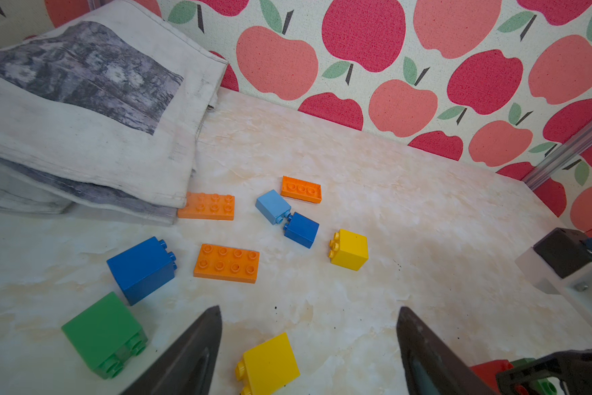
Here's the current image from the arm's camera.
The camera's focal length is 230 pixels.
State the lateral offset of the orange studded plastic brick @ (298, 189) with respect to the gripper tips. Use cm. For the orange studded plastic brick @ (298, 189): 1.6 centimeters to the left.
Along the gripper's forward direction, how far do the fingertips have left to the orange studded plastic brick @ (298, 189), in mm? 253 millimeters or so.
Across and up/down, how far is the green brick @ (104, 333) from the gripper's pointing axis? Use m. Aligning the claw with the green brick @ (104, 333) in the tool frame takes 0.147 meters to the left and 0.073 meters down.
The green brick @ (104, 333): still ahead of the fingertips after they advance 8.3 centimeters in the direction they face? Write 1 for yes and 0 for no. 0
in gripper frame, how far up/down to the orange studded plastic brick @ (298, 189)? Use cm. For the arm to point straight at the orange studded plastic brick @ (298, 189), its up/down shift in the tool frame is 7.5 centimeters down.
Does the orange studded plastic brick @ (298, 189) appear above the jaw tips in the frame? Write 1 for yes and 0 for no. 1.
